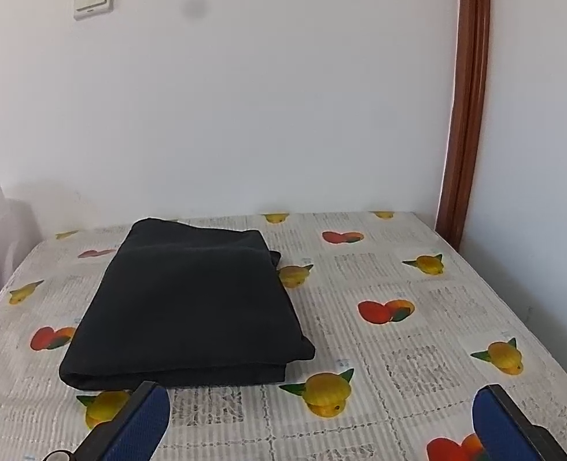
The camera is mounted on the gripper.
depth from camera for pixel 85,152
In centimetres, please. Round it.

around 67cm

Could you check if pixel 264,399 is closer to the camera than 47cm?

yes

how far is pixel 85,152 from pixel 528,102 in real life
In centimetres, please. Round it.

around 87cm

